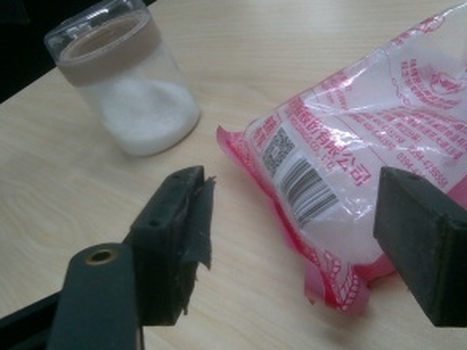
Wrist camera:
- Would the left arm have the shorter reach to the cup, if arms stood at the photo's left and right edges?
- Yes.
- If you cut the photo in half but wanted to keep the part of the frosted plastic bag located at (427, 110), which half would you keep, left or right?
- Right.
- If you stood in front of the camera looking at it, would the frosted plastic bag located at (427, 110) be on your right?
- No.
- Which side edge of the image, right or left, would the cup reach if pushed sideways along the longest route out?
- Right.
